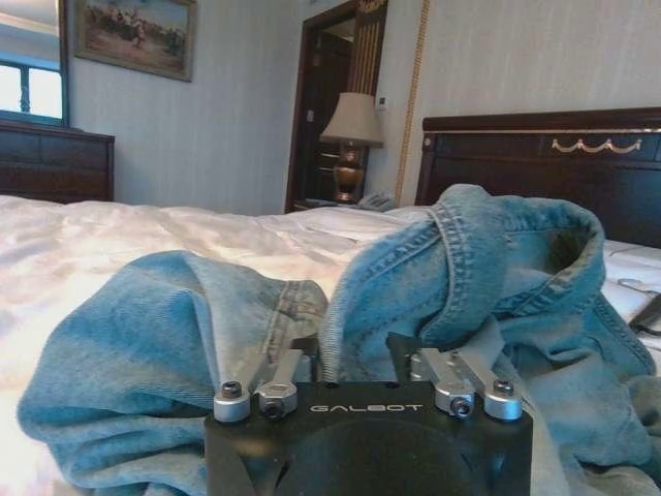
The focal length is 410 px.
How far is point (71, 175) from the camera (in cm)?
257.8
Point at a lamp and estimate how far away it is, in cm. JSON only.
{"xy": [351, 128], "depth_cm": 260.3}
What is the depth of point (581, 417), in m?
0.286
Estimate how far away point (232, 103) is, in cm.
353.5
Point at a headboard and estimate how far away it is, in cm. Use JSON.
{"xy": [537, 155], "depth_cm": 190.7}
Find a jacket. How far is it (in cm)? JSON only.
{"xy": [454, 280], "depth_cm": 25.0}
